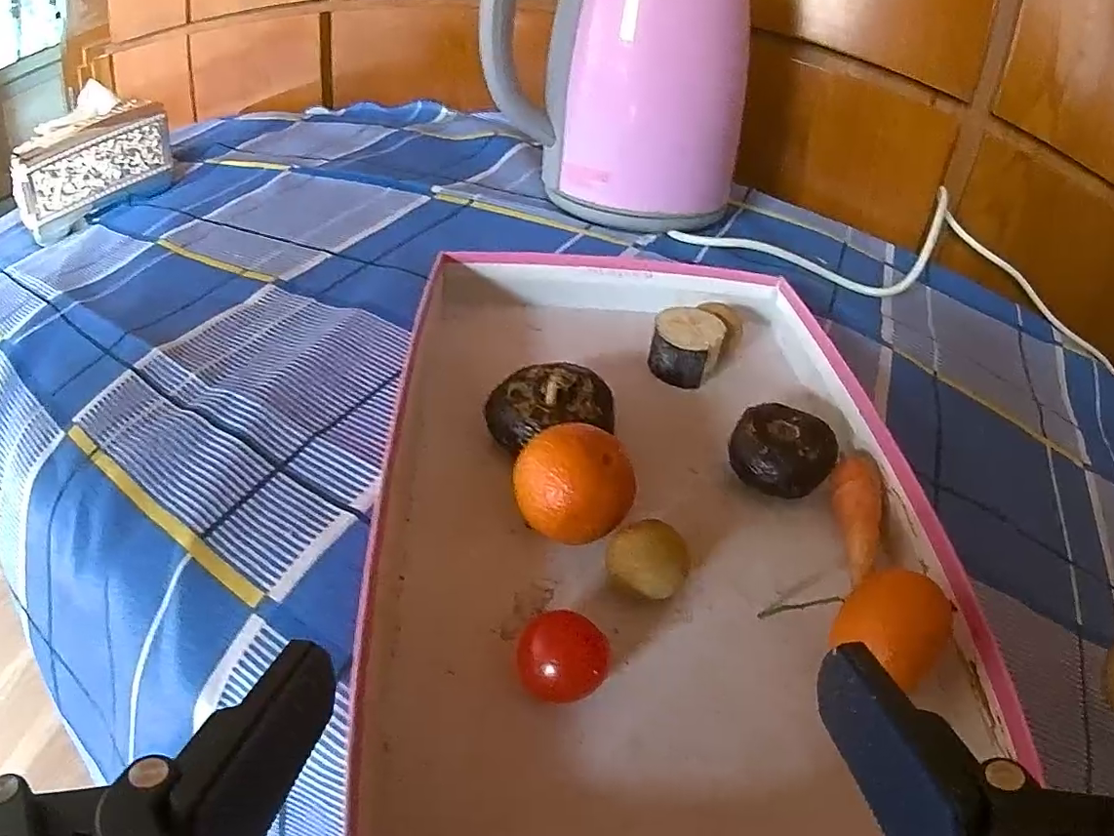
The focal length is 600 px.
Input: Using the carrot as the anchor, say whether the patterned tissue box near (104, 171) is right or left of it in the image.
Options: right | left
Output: left
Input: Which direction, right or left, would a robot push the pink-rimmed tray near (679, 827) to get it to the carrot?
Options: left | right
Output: right
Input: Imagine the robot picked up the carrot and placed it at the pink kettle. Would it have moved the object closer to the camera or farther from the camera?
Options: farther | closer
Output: farther
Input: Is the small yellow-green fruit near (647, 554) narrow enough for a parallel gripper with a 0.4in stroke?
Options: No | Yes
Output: No
